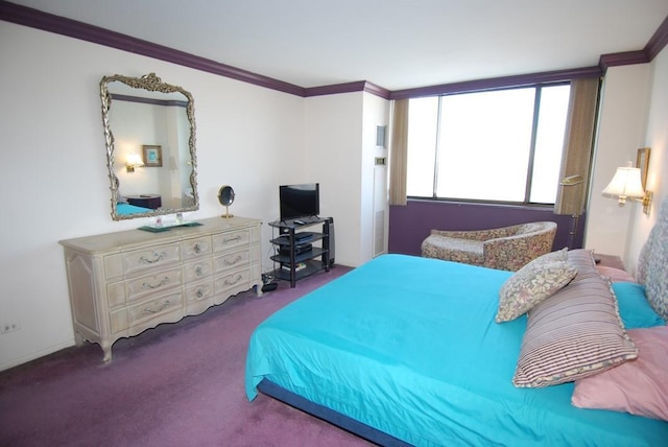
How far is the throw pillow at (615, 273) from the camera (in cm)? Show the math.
Opposite edges: (598, 271), (634, 278)
Actual size ~ 25.2 cm
Size in pixels = sqrt((634 - 598)**2 + (278 - 271)**2) = 37 px
Focal length ~ 340 px
Depth = focal length * actual size / size in pixels = 340 * 25.2 / 37 = 231.6 cm
